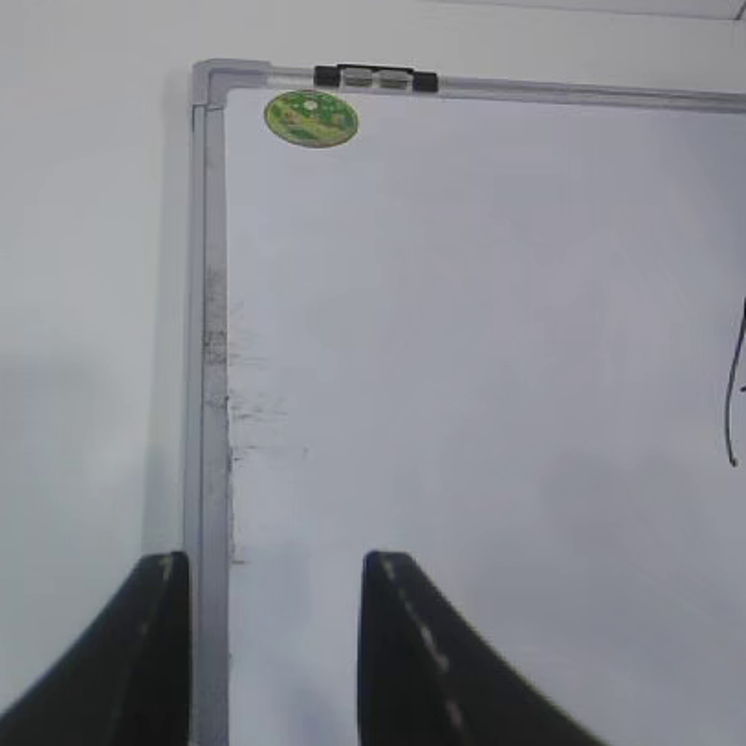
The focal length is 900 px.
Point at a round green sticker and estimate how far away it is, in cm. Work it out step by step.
Position in the image: (308, 118)
Endpoints: (264, 119), (356, 119)
Size in pixels = 356 − 264 = 92 px
Real size ≈ 5.1 cm
Depth = focal length × real size ÷ size in pixels = 900 × 5.1 ÷ 92 = 49.9 cm
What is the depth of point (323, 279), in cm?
41.5
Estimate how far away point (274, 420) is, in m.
0.362
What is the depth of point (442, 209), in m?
0.455
